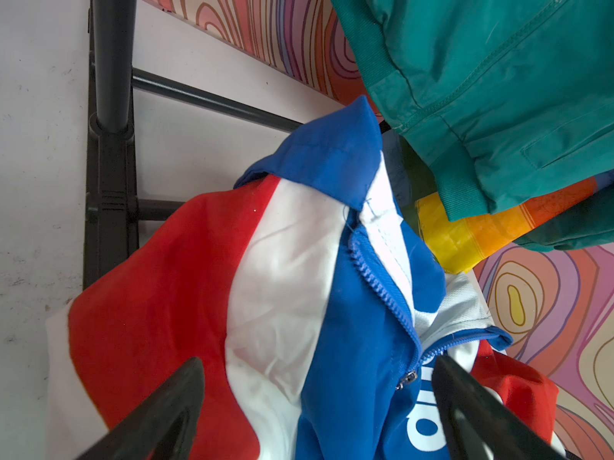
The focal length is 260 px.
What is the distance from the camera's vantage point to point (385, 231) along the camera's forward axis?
0.124 metres

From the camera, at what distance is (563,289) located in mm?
578

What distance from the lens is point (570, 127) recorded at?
0.658 ft

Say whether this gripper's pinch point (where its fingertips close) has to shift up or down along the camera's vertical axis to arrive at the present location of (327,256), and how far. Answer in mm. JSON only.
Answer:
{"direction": "up", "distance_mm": 37}

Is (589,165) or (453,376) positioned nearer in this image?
(453,376)

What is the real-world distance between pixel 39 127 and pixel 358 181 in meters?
0.315

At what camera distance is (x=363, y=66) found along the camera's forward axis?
10.31 inches

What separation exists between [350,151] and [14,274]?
0.267 meters

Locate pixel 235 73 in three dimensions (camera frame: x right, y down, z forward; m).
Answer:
(-0.121, -0.251, 0.443)

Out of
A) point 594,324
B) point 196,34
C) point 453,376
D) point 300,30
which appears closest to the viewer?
point 453,376

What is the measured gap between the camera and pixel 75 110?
0.276 metres

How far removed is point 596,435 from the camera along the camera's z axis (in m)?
0.524

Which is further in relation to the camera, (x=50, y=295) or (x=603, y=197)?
(x=603, y=197)

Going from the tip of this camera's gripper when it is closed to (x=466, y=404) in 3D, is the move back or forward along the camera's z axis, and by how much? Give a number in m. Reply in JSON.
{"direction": "back", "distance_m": 0.023}

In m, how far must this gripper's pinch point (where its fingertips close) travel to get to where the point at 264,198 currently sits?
0.078

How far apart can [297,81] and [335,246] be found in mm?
526

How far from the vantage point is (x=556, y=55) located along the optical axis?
0.222 m

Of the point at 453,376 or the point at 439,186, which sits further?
the point at 439,186

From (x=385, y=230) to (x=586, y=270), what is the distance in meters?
0.727

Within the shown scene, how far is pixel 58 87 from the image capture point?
0.276m

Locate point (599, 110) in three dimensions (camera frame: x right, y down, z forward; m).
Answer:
(0.234, -0.089, 0.194)

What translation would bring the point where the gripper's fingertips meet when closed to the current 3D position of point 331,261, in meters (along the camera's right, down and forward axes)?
(0.008, -0.035, 0.026)

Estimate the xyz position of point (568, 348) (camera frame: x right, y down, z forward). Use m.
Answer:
(0.597, 0.253, 0.564)

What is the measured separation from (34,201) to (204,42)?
0.338 meters

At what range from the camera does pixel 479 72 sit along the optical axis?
242mm

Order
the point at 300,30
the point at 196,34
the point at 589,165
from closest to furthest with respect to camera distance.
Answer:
1. the point at 589,165
2. the point at 196,34
3. the point at 300,30

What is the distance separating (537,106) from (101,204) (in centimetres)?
40.5
